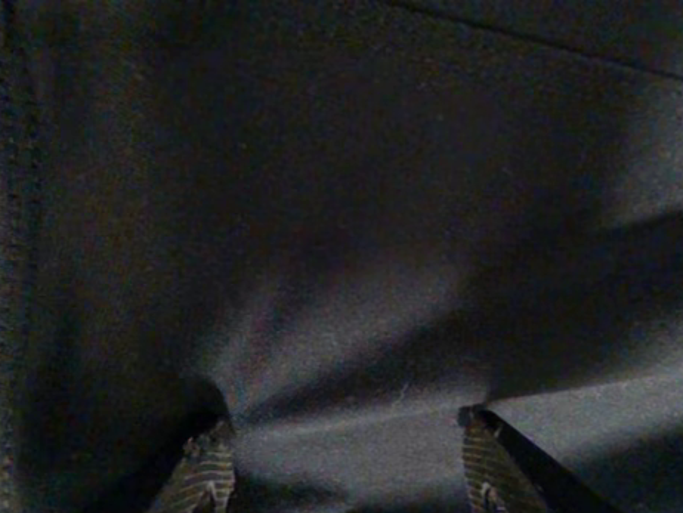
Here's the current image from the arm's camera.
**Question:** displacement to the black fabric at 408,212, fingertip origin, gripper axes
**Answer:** Right 0.4 inches, up 1.7 inches and forward 0.3 inches

